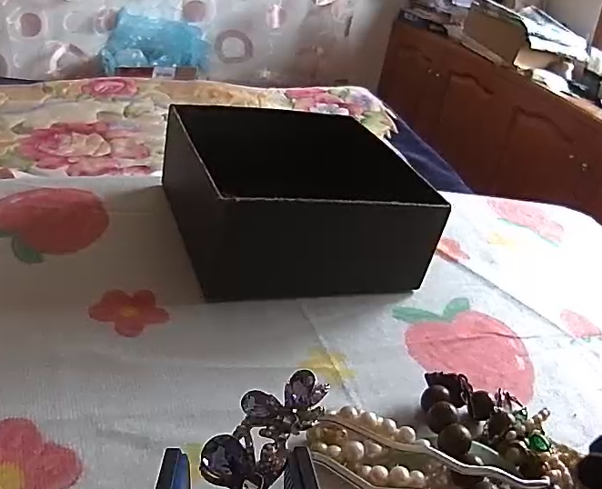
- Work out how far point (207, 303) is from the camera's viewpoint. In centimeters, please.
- 26.7 cm.
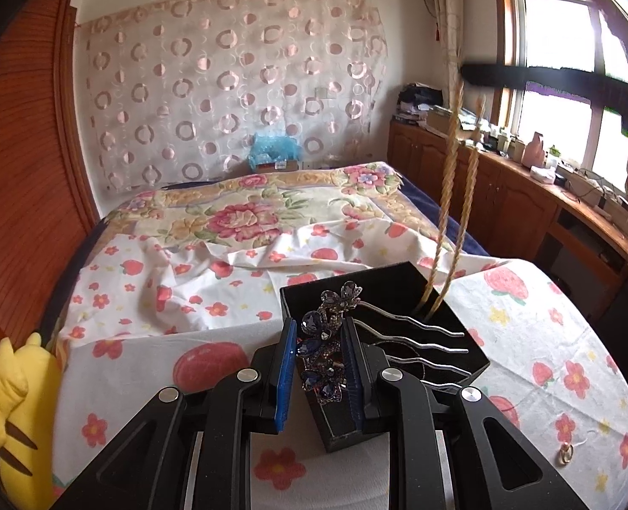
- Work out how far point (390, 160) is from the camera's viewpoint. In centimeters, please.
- 209.8 cm.
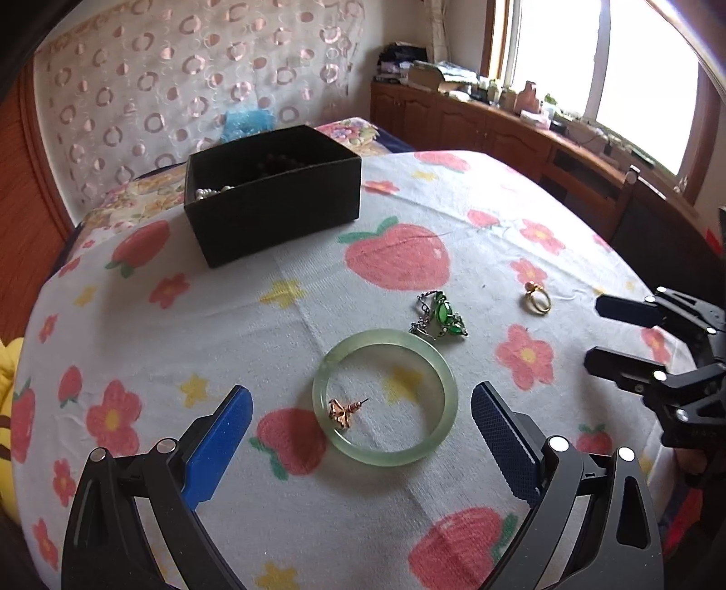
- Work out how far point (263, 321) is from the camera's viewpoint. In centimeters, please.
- 15.9 cm.
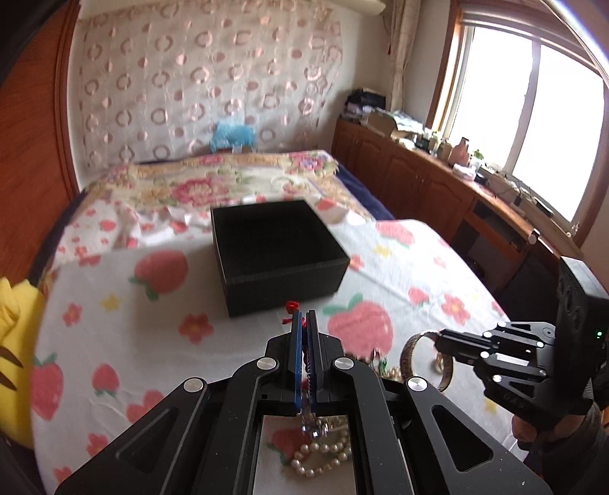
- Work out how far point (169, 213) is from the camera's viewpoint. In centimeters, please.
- 76.0 cm.
